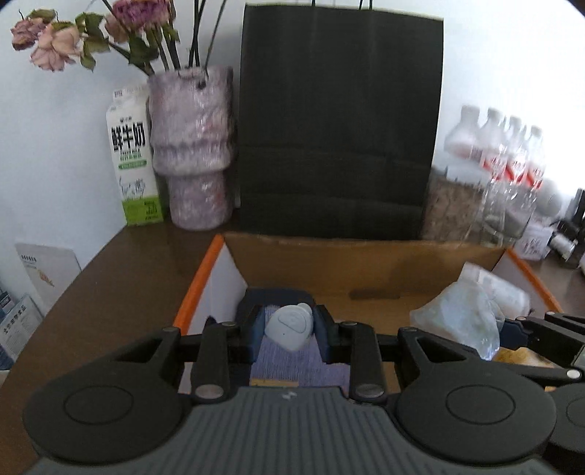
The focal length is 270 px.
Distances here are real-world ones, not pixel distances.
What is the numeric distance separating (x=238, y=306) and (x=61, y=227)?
27.26 inches

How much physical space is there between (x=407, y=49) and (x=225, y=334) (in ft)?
1.144

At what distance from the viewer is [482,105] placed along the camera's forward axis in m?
0.349

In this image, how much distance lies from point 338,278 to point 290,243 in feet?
0.212

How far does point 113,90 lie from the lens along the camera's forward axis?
38.4cm

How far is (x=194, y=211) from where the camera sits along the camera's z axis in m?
0.390

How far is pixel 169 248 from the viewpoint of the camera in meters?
0.366

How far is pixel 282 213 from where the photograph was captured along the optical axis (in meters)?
0.379

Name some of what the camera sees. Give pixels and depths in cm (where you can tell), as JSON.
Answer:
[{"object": "milk carton", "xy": [134, 161], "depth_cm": 36.6}, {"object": "open cardboard box", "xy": [329, 256], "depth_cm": 26.5}, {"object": "purple cloth", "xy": [304, 365]}, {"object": "black paper bag", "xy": [336, 128], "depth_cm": 31.5}]

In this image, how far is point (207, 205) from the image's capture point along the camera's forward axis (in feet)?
1.287

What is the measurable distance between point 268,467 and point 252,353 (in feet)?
0.205

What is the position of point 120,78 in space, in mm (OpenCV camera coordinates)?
(-322, -316, 373)

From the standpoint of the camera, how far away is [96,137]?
0.437 meters

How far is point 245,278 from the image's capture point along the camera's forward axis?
283mm

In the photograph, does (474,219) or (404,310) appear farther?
(474,219)

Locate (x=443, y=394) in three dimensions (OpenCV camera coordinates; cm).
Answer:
(3.8, 3.7, 5.2)

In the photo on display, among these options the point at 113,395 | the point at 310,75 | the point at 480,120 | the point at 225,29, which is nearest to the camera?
the point at 113,395

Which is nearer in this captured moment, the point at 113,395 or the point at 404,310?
the point at 113,395
